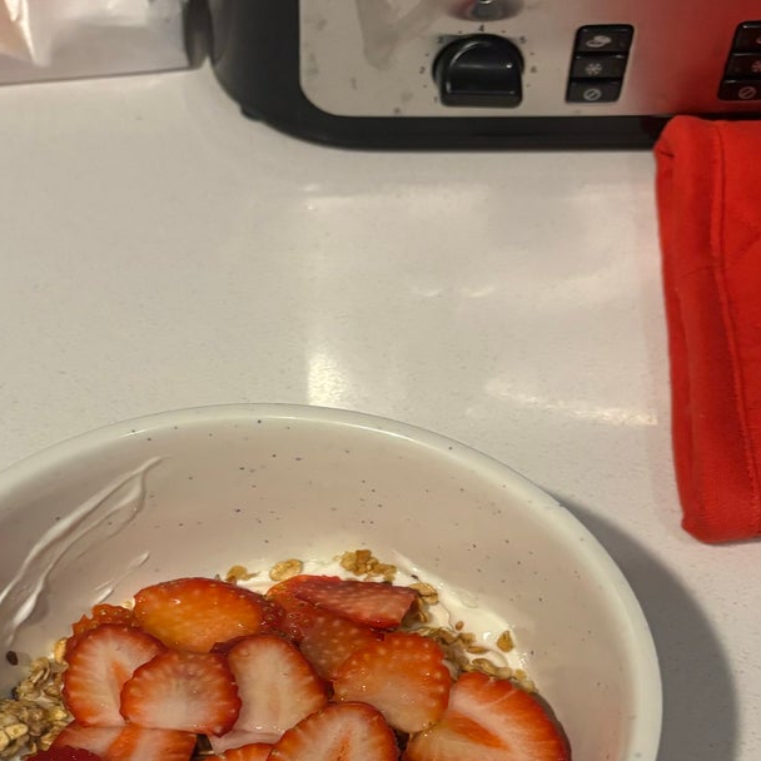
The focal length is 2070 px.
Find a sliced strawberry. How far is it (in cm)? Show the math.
Location: (492, 742)
Opposite edges: (416, 735), (570, 754)
Size in pixels = sqrt((570 - 416)^2 + (754 - 735)^2) = 155 px
Actual size ≈ 3.8 cm
Depth = focal length * actual size / size in pixels = 2070 * 3.8 / 155 = 50.7 cm
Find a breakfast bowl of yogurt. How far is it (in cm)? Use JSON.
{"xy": [254, 712], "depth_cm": 52.3}
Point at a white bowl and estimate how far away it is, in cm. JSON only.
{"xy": [217, 527], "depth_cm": 55.8}
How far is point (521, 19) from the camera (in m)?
0.601
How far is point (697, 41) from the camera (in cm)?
60.2
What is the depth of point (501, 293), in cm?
63.1
